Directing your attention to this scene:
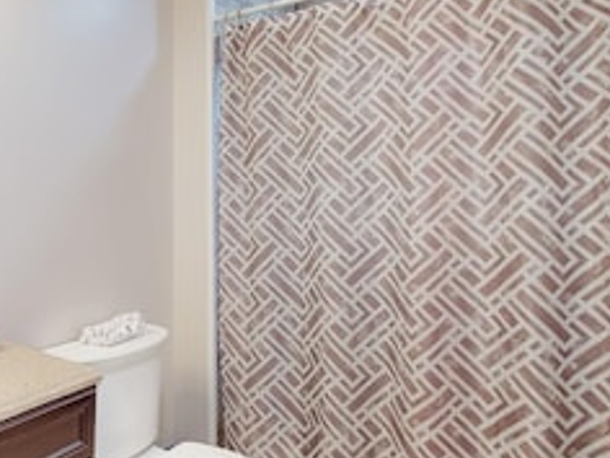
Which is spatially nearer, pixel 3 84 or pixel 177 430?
pixel 3 84

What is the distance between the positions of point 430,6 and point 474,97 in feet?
0.99

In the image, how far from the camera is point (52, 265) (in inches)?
61.8

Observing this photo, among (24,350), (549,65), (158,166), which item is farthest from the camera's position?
(158,166)

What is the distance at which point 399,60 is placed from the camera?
183 centimetres

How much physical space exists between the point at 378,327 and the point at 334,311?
5.6 inches

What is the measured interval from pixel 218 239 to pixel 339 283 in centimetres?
50

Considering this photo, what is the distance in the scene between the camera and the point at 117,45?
1.80 m

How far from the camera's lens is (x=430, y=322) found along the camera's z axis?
183 cm

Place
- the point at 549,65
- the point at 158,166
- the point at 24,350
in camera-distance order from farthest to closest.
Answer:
the point at 158,166
the point at 549,65
the point at 24,350

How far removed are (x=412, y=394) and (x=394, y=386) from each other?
0.21 ft

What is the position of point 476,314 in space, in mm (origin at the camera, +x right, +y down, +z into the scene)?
(425, 226, 1795)

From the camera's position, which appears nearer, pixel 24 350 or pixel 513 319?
pixel 24 350

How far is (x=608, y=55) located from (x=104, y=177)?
1424 mm

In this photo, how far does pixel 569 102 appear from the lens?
1.69 metres

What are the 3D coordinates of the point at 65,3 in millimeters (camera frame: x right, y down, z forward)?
(-752, -706, 1570)

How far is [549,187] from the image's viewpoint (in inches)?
67.8

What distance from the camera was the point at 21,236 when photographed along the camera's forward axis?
1.46 meters

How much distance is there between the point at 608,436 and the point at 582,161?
2.25ft

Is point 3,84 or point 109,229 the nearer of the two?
point 3,84

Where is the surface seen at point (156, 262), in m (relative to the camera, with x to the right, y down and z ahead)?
(-0.59, 0.12, 2.07)

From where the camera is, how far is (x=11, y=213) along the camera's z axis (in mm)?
1420

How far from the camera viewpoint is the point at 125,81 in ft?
6.05
